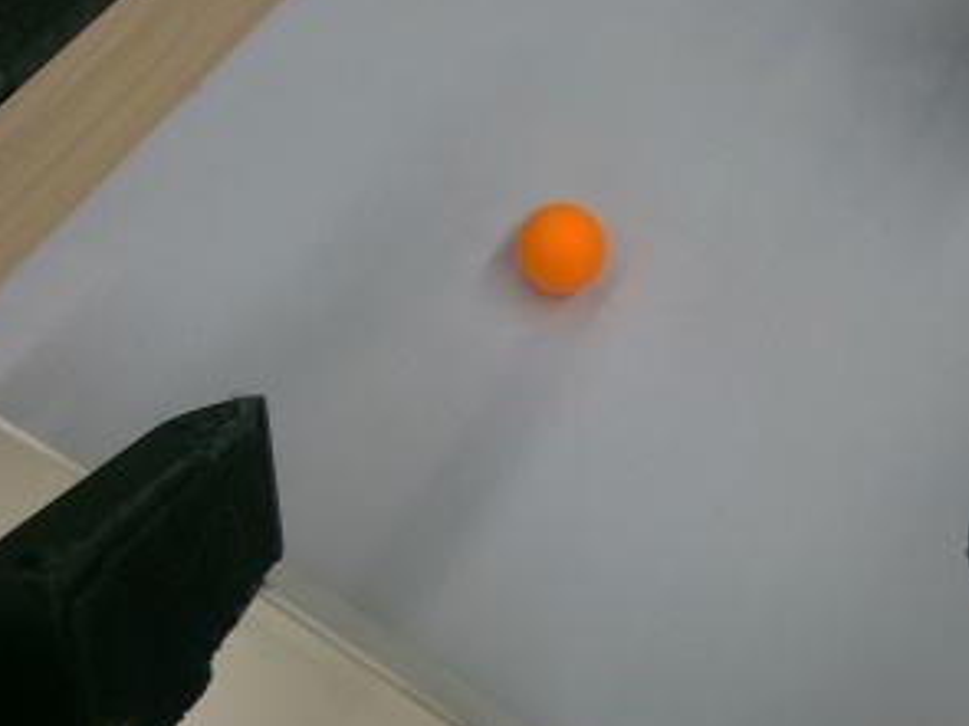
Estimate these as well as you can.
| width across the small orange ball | 39 mm |
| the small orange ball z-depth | 310 mm |
